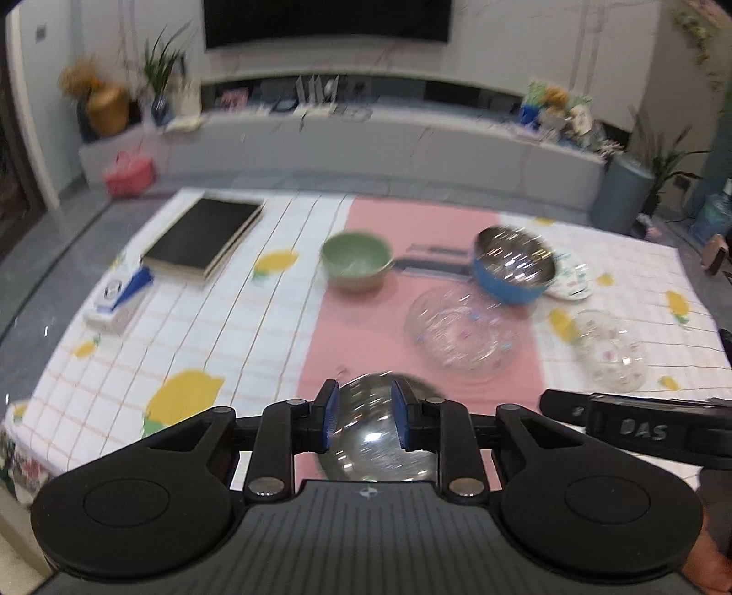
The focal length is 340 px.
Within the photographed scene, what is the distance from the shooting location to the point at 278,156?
1.534m

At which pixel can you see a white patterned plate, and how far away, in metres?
(572,279), 0.511 metres

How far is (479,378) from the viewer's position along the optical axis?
388 mm

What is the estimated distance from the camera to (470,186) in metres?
1.549

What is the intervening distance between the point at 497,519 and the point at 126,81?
244.5 centimetres

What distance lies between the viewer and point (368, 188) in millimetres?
1508

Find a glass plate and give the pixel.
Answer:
(462, 334)

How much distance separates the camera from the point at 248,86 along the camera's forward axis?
1502 millimetres

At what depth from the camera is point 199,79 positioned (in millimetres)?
1422

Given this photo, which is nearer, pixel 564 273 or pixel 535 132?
pixel 564 273

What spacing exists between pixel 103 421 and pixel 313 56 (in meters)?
1.738

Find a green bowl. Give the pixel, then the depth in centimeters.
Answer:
[357,261], 49.1 centimeters

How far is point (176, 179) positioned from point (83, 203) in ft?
2.385

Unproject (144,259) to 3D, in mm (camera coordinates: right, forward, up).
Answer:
(-368, 476, 76)

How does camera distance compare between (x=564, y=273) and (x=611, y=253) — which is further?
(x=611, y=253)

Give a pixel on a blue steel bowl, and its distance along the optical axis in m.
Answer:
(515, 266), 0.467 m

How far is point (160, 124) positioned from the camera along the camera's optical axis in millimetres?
1454

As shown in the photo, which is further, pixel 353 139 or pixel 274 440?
pixel 353 139

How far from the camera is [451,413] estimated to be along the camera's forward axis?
94 millimetres

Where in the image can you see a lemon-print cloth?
(192, 348)

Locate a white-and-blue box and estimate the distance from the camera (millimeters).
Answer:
[119,298], 414 millimeters

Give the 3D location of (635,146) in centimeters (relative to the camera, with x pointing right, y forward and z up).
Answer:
(157.5, 136.2, 92.8)

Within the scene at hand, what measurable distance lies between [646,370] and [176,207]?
3.096 feet
